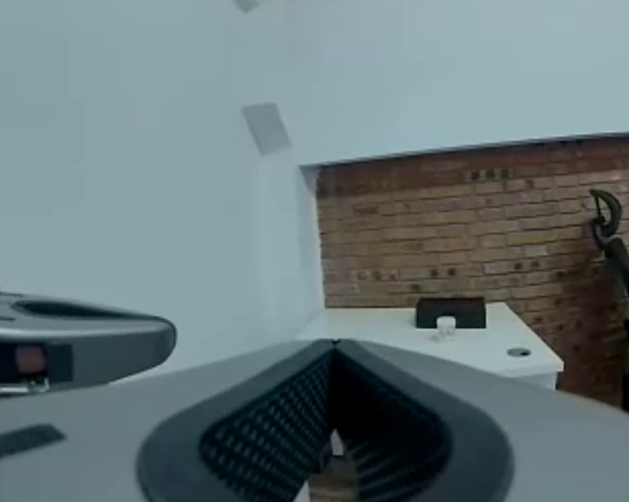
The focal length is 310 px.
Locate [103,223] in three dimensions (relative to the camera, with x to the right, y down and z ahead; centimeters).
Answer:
(-47.1, -4.7, 62.2)

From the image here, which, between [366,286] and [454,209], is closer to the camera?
[454,209]

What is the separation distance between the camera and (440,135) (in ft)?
3.551

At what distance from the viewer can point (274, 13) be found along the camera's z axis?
109.5 cm

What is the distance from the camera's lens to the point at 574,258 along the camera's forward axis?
1072 mm

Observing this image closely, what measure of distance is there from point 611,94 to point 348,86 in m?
1.142

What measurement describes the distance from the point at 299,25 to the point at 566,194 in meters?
1.455

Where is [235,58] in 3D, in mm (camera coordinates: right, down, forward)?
(-331, -758, 1068)

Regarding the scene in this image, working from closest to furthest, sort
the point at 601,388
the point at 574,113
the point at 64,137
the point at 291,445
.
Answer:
the point at 291,445 → the point at 64,137 → the point at 574,113 → the point at 601,388

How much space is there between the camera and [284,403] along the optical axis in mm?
88

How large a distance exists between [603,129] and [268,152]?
55.56 inches

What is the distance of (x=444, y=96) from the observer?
3.468 feet

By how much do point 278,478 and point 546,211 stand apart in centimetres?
143.6

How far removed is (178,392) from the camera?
0.256ft

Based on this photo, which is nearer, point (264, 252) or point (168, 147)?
point (168, 147)

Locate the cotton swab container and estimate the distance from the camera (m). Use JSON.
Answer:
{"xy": [442, 325], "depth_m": 0.899}

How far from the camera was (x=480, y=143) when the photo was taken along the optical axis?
3.402 ft

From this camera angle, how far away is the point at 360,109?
116.8 centimetres
